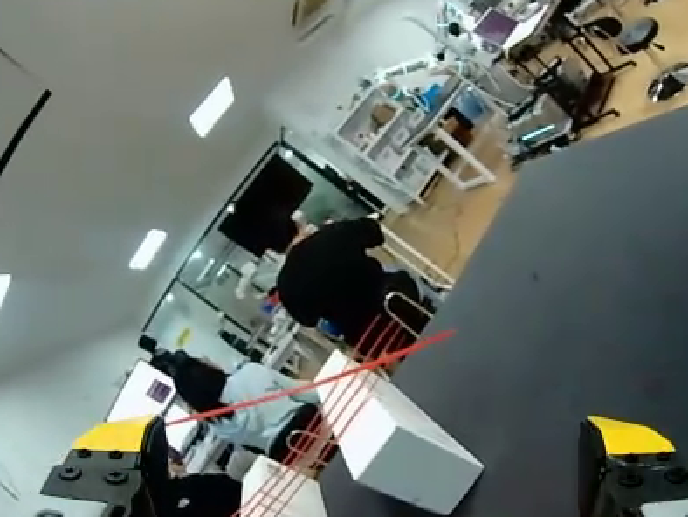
Which is nearer in depth, pixel (500, 131) or pixel (158, 482)? Format: JSON Answer: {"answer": "pixel (158, 482)"}
Quick one: pixel (379, 488) nearer the lens than pixel (379, 142)? Format: JSON Answer: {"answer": true}
Is pixel (358, 75) more remote from the camera than pixel (454, 70)? Format: JSON Answer: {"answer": true}
How far is pixel (264, 44) from where the picture was taken in feet? Format: JSON Answer: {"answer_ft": 11.2}
Pixel (379, 142) and pixel (500, 131): distance in feet? Format: JSON Answer: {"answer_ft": 5.3}
Pixel (454, 70) from pixel (264, 44), distance in feet? Format: JSON Answer: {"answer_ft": 7.0}
